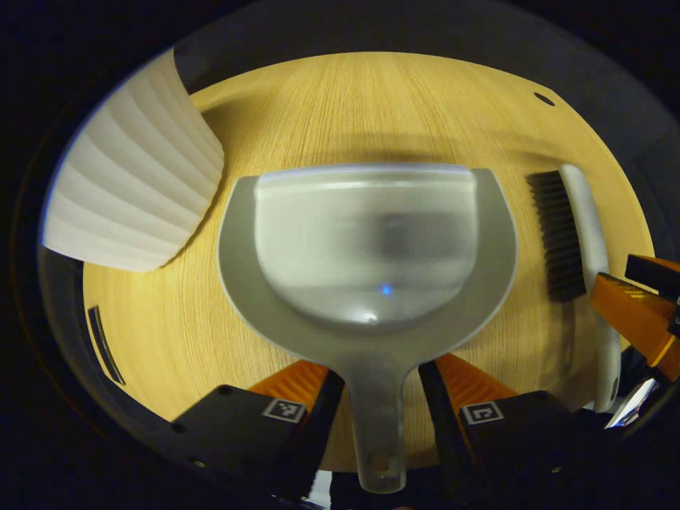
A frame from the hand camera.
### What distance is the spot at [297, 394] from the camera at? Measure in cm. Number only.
8.1

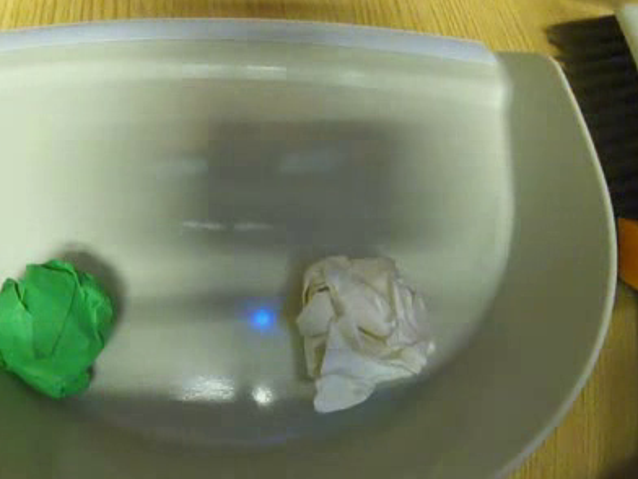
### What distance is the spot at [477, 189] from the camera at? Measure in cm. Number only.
15.8

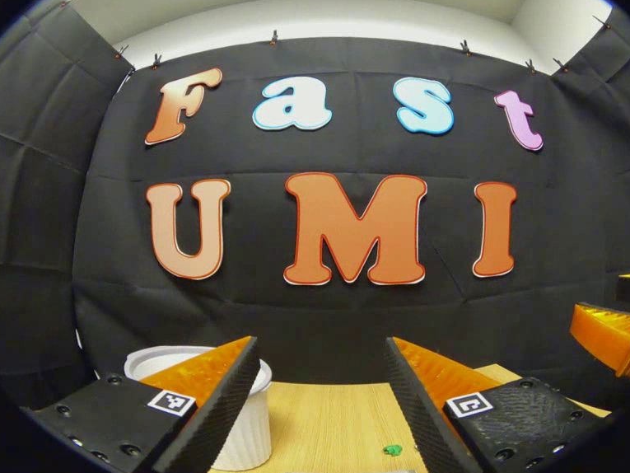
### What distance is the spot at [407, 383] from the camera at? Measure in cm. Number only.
8.7

